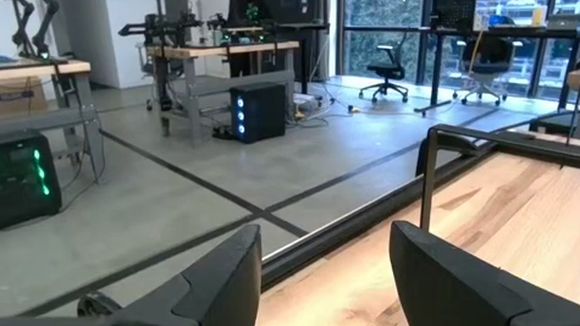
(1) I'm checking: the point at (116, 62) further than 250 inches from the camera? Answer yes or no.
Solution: No
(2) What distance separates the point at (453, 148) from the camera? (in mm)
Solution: 677 millimeters
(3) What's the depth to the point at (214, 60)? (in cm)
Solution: 331.8 centimeters
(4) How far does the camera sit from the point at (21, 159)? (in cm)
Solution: 190.4 centimeters
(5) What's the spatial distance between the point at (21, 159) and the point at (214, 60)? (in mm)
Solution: 1778 millimeters
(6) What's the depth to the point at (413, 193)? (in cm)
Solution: 52.9 centimeters
